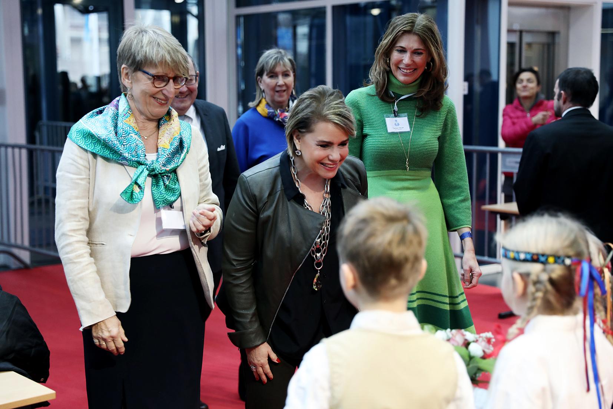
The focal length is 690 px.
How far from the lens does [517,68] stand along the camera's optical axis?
7.57m

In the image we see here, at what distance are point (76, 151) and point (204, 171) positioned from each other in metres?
0.46

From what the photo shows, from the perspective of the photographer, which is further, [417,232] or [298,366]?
[298,366]

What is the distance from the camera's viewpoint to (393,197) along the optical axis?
2.71 meters

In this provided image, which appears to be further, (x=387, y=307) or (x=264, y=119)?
(x=264, y=119)

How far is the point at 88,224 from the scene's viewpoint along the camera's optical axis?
2158mm

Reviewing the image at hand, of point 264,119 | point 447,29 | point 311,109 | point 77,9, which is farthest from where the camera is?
point 77,9

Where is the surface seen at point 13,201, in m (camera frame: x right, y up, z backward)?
(-2.85, 0.03, -6.73)

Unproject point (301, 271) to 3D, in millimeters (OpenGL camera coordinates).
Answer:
(-16, -218, -2244)

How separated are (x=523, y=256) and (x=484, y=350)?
291 millimetres

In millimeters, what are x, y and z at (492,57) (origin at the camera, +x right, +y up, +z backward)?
(1808, 1428, -6703)

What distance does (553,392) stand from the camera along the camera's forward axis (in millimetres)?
1453

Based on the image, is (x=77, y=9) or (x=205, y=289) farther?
(x=77, y=9)

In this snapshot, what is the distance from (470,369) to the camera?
1666mm

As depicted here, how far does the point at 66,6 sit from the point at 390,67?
17.7ft

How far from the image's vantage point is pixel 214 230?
7.64ft

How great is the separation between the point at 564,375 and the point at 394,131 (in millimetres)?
1434

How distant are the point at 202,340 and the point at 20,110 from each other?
202 inches

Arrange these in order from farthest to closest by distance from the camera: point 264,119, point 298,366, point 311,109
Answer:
point 264,119 > point 298,366 > point 311,109

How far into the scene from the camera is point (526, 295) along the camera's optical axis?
60.6 inches

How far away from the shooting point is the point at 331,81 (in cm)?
730

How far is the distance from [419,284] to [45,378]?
1.44m

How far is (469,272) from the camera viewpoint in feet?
9.01
